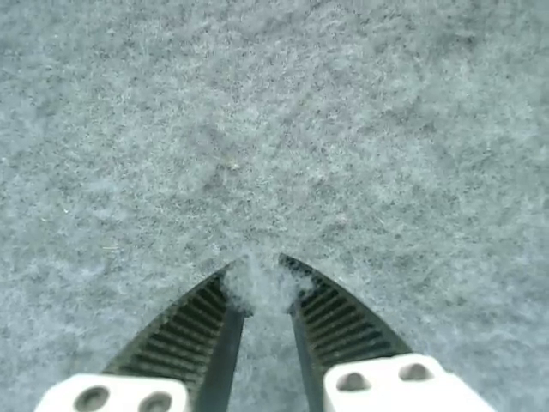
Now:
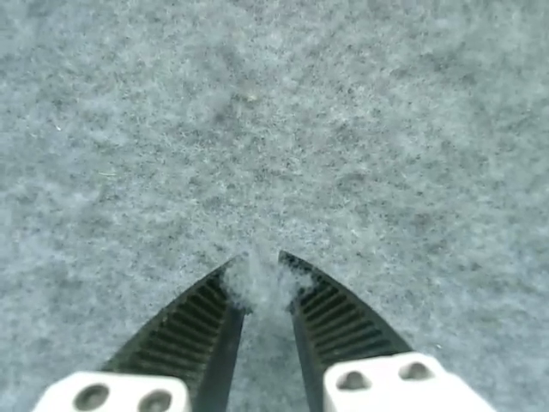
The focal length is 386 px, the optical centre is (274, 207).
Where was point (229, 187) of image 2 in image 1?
[221, 248]
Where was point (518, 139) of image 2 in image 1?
[483, 176]
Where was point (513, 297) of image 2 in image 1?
[503, 328]
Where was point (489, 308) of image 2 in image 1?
[481, 341]
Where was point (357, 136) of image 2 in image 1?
[334, 190]
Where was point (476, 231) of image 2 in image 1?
[456, 266]
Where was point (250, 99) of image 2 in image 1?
[233, 167]
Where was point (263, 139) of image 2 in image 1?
[249, 201]
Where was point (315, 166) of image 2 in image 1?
[298, 221]
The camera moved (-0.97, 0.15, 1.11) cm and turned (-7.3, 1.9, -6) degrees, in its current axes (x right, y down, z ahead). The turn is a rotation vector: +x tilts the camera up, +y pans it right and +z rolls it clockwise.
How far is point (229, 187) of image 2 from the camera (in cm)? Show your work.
Match in image 1: (221, 248)
Lens distortion: small
Without the rotation = (221, 248) rotated by (7.3, -1.9, 6) degrees = (207, 192)
Disparity in x = 207 - 229 = -22 px
Pixels from centre = 207 - 274 = -67 px
Depth = (focal length * move right - pixels from centre * move ahead) / disparity = (386 * (-0.97) - (-67) * 1.11) / (-22) = (-374.42 - (-74.37)) / (-22) = -300.05 / (-22) = 13.6 cm
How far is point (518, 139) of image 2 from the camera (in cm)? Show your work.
Match in image 1: (483, 176)
Lens distortion: small
Without the rotation = (483, 176) rotated by (7.3, -1.9, 6) degrees = (474, 148)
Disparity in x = 474 - 518 = -44 px
Pixels from centre = 474 - 274 = 200 px
Depth = (focal length * move right - pixels from centre * move ahead) / disparity = (386 * (-0.97) - 200 * 1.11) / (-44) = (-374.42 - 222) / (-44) = -596.42 / (-44) = 13.6 cm
